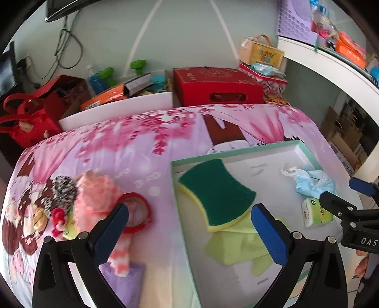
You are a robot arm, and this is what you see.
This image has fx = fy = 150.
In this image, the depth of the pink cherry-blossom printed bedsheet at (142, 142) is roughly 30 cm.
The distance from the camera to the point at (245, 177) is 23 cm.
Between the point at (164, 224) and the point at (161, 142), the object deeper in the scene is the point at (161, 142).
